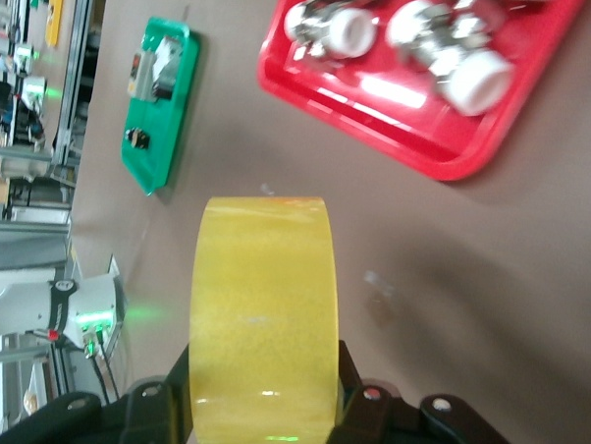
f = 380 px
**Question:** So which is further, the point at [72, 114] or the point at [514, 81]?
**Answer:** point at [72, 114]

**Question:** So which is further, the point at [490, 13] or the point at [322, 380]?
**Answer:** point at [490, 13]

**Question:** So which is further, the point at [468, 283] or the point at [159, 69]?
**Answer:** point at [159, 69]

